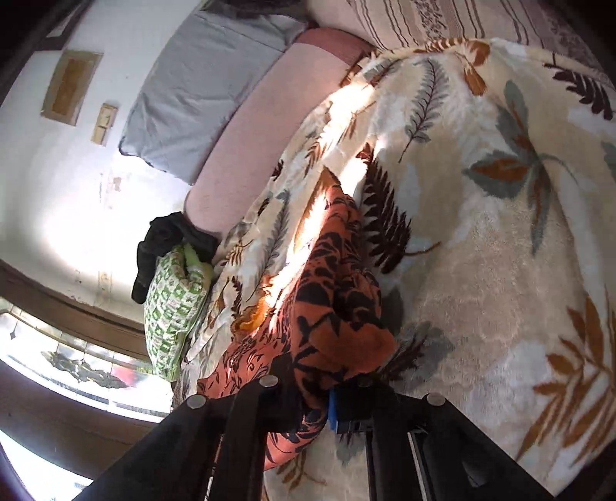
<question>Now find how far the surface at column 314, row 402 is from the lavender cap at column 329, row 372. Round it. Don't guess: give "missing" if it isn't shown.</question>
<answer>missing</answer>
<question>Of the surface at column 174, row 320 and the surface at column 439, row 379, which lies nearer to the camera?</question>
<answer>the surface at column 439, row 379</answer>
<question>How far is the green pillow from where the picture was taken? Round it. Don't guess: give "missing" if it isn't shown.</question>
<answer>~62 cm</answer>
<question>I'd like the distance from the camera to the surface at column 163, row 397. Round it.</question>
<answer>~100 cm</answer>
